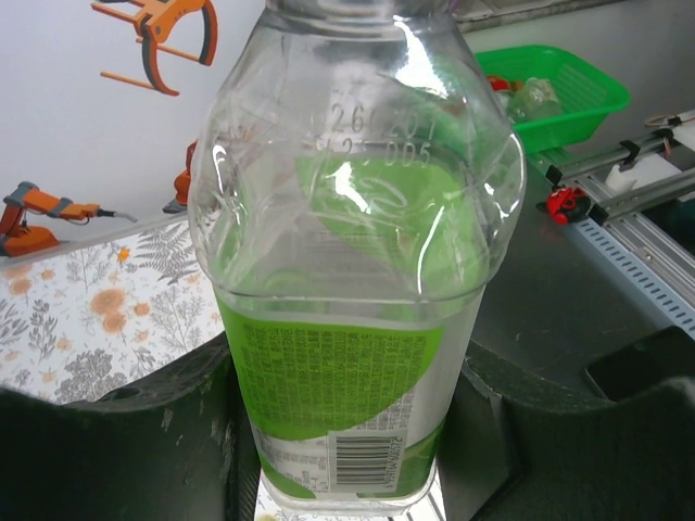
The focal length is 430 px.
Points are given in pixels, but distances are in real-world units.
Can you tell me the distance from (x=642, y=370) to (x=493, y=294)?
7.89 inches

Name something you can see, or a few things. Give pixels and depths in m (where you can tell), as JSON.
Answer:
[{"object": "clear bottle", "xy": [348, 217]}, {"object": "green-and-white label", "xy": [338, 380], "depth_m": 0.079}, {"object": "basket", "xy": [558, 86], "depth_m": 0.890}]

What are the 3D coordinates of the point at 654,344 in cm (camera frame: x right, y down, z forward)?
(40.7, 10.9, 55.1)

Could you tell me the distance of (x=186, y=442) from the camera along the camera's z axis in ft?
0.23

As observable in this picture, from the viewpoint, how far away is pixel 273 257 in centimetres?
6.8

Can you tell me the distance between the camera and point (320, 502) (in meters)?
0.11

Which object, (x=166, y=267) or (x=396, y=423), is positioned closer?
(x=396, y=423)

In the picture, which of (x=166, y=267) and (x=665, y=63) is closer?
(x=166, y=267)

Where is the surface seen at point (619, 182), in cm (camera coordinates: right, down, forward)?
(48.4, -13.8, 73.8)

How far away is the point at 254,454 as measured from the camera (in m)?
0.11

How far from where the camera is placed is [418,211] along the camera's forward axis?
2.69 inches

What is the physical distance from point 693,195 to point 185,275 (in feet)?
2.85

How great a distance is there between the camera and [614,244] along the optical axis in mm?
672

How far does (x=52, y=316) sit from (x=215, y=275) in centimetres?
65.7

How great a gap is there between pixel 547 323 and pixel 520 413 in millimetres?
579

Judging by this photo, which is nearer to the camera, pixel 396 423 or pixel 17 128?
pixel 396 423

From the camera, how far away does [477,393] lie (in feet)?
0.27

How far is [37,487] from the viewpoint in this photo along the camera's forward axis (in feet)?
0.13
